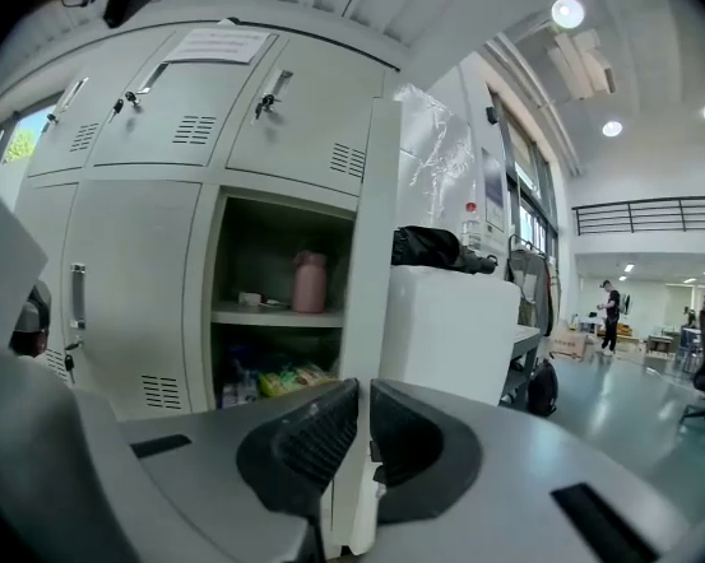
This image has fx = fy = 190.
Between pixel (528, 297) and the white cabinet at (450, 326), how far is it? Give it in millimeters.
Estimated: 1597mm.

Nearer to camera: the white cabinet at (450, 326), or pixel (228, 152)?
Pixel (228, 152) is the nearer one.

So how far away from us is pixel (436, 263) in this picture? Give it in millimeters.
376mm, roughly.

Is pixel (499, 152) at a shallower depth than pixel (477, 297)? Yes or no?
no

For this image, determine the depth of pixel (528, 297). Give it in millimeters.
I'd say 1310mm.

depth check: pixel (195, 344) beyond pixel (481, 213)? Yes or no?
no

